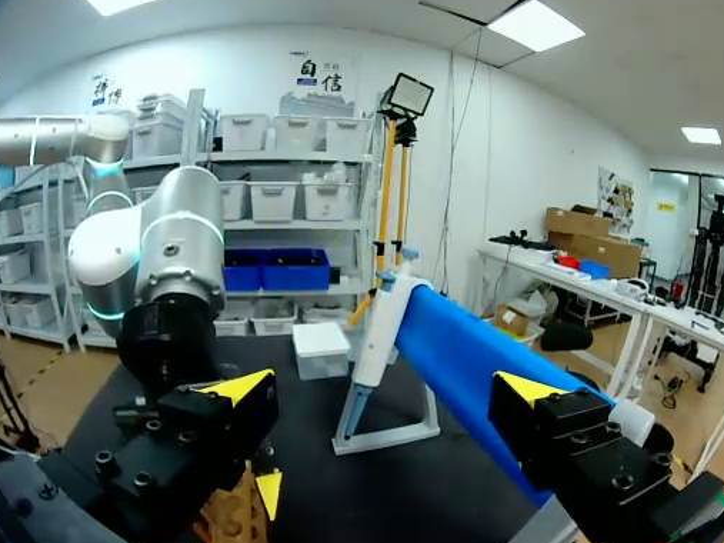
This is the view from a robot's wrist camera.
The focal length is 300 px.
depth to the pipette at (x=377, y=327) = 0.9 feet
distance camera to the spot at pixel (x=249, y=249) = 7.3 feet
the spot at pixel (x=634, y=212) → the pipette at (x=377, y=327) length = 17.8 feet
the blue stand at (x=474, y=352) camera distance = 0.6 feet
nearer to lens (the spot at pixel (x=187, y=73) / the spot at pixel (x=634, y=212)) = the spot at pixel (x=187, y=73)
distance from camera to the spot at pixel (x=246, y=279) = 5.7 feet
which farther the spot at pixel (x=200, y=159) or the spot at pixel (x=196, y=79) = the spot at pixel (x=196, y=79)
